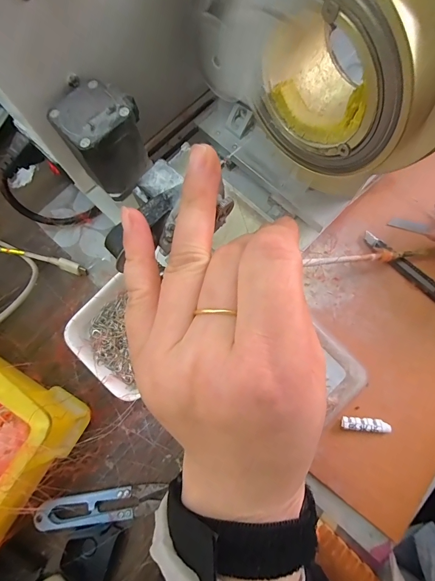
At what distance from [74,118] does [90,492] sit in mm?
261

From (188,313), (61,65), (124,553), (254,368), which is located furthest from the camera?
(124,553)

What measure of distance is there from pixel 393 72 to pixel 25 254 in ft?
0.947

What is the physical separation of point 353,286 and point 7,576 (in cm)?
33.7

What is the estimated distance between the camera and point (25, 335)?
0.273 metres

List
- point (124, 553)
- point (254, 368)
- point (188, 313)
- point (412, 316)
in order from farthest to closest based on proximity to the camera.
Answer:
point (412, 316), point (124, 553), point (188, 313), point (254, 368)

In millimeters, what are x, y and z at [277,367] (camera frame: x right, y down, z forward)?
(19, 24, 99)

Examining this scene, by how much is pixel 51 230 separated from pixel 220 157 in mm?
171

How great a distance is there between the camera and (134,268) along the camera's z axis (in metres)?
0.127

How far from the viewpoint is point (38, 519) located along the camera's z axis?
0.227 metres

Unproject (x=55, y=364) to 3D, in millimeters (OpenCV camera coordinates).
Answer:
(-136, 62, 261)

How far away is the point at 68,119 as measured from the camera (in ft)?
0.627

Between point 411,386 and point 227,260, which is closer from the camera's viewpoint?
point 227,260

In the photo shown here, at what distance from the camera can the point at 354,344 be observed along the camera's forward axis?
25.8 cm

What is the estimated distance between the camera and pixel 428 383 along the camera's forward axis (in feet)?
0.811

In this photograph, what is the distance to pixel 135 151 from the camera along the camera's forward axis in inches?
8.52

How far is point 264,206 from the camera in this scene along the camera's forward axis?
0.272 metres

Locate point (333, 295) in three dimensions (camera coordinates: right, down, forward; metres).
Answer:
(0.099, 0.004, 0.268)

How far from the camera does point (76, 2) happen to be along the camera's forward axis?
0.570ft

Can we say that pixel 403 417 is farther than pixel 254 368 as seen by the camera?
Yes

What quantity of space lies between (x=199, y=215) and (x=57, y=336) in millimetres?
208

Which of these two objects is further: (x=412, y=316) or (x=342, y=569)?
(x=412, y=316)

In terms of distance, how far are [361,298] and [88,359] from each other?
8.90 inches
